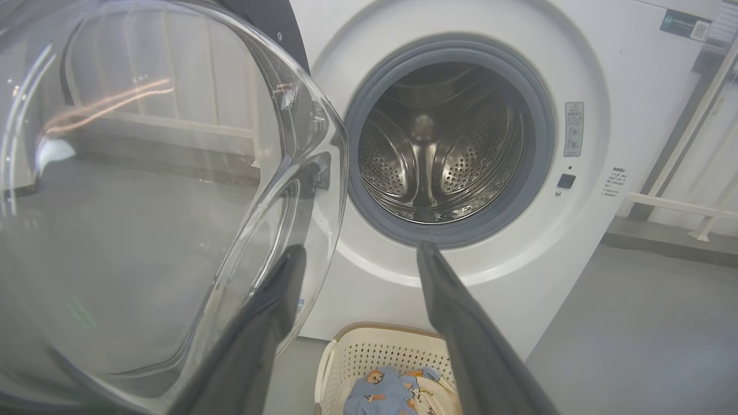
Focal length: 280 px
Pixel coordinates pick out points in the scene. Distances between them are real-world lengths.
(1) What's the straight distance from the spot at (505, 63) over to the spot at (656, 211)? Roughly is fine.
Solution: about 164 centimetres
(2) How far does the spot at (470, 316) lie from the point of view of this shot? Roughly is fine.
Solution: about 8 centimetres
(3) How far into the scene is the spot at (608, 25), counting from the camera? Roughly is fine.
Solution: about 34 centimetres
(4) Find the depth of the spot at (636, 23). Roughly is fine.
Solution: about 33 centimetres
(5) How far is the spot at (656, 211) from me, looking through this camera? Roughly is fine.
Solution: about 138 centimetres
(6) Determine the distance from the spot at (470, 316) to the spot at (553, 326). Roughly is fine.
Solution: about 88 centimetres
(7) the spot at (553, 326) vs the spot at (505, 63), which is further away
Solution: the spot at (553, 326)
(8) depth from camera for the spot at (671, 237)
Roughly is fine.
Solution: about 128 centimetres
